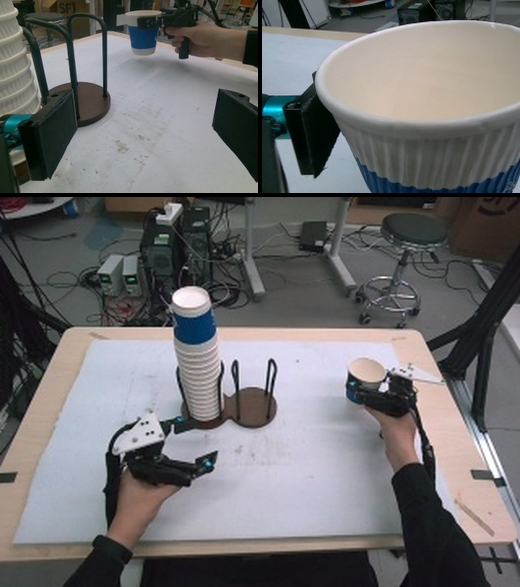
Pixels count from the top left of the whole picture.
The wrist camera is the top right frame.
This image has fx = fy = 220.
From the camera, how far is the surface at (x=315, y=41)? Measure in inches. Estimated at 16.7 inches.
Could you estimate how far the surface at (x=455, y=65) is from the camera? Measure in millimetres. Roughly 96 millimetres.
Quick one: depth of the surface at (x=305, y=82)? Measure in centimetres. Depth: 30.4 centimetres.
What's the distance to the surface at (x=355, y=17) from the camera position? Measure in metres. Approximately 2.730 metres.
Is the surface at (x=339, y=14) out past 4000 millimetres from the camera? No
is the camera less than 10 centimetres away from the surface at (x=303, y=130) Yes
